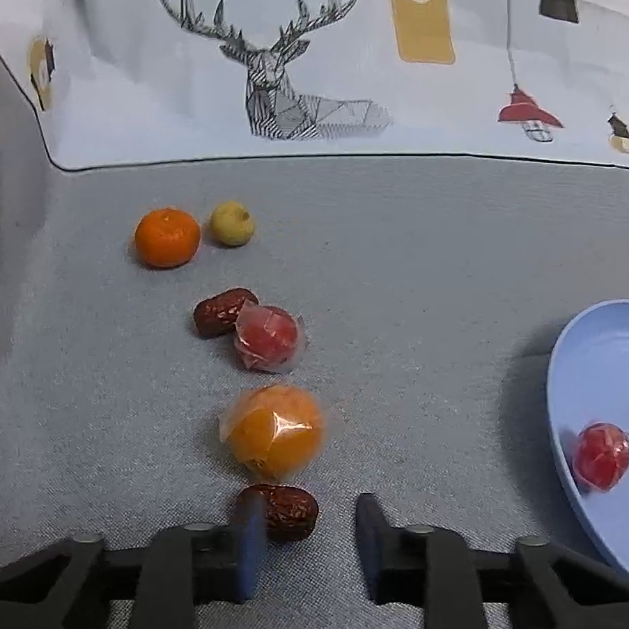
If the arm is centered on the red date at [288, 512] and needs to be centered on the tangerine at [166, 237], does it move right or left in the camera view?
Left.
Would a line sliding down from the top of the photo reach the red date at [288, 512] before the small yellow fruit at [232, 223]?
No.
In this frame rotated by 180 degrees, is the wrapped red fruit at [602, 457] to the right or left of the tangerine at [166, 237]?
Left.
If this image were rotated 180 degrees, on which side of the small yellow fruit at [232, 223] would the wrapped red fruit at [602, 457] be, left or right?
Left.
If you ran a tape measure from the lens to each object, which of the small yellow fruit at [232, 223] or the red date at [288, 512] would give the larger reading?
The small yellow fruit.
